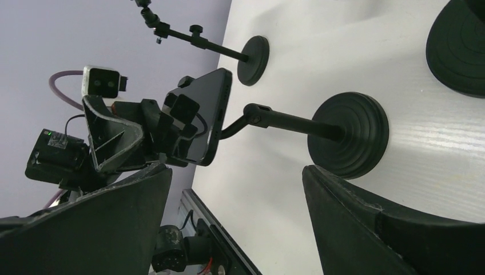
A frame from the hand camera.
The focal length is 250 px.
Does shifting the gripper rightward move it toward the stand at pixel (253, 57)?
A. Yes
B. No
A
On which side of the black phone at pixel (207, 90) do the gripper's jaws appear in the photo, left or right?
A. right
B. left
A
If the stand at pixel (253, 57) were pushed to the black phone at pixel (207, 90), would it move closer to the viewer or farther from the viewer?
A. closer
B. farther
A
